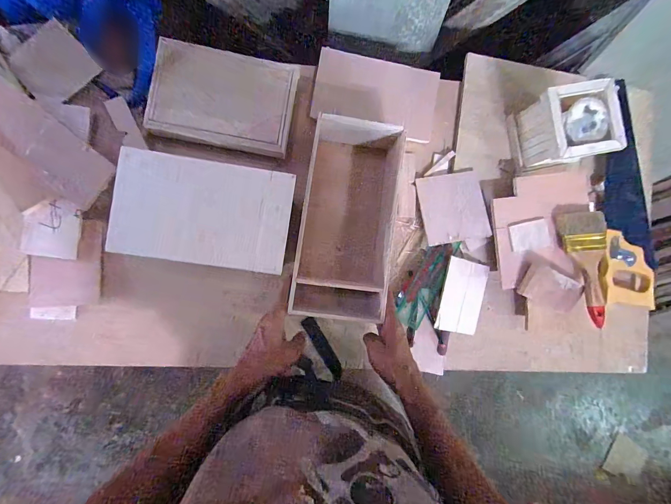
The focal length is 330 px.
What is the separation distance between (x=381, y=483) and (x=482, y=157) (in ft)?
1.759

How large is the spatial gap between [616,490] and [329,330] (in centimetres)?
181.2

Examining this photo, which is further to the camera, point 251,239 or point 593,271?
point 593,271

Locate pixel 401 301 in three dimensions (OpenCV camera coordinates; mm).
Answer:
(115, 87, 574)

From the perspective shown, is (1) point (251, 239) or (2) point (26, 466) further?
(2) point (26, 466)

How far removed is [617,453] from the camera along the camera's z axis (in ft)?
4.959

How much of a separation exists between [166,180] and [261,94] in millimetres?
203

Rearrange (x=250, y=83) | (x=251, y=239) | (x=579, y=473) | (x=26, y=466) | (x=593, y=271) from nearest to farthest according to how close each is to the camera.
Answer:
(x=251, y=239) → (x=250, y=83) → (x=593, y=271) → (x=26, y=466) → (x=579, y=473)

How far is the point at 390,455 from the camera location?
31.3cm

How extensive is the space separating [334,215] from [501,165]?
319 millimetres

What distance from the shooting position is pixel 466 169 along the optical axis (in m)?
0.589

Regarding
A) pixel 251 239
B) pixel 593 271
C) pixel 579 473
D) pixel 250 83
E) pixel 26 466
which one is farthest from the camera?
pixel 579 473

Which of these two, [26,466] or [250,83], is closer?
[250,83]

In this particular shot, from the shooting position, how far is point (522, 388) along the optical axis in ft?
4.729

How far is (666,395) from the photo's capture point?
5.060 feet

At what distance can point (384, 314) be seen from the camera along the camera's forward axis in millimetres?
481

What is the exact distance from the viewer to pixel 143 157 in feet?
1.354

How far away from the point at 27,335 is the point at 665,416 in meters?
2.376

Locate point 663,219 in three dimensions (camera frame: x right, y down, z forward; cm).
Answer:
(114.6, -11.3, 114.0)

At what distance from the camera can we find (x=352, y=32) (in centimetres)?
67.7

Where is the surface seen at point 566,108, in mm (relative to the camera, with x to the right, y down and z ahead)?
(359, -223, 506)

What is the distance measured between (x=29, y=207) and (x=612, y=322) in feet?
3.275

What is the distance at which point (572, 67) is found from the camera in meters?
0.706
